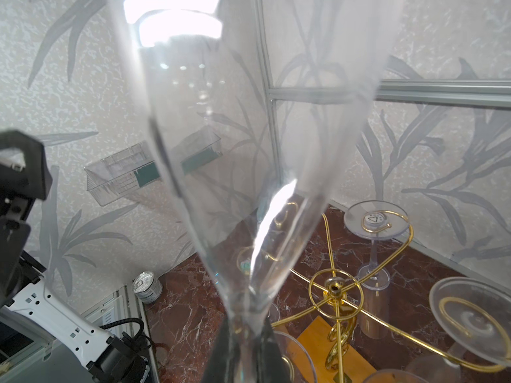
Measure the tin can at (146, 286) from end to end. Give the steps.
True size ≈ 9.5 cm
Opposite edges: (137, 276), (157, 298)
Apparent size = √((157 - 137)² + (298 - 276)²) = 30 px
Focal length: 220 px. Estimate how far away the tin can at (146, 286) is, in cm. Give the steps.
Depth = focal length × true size / apparent size = 220 × 9.5 / 30 = 69.7 cm
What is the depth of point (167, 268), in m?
0.85
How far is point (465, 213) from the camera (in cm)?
49.6
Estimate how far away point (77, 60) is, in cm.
53.0
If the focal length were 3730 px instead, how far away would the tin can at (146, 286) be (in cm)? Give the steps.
Depth = focal length × true size / apparent size = 3730 × 9.5 / 30 = 1181.2 cm
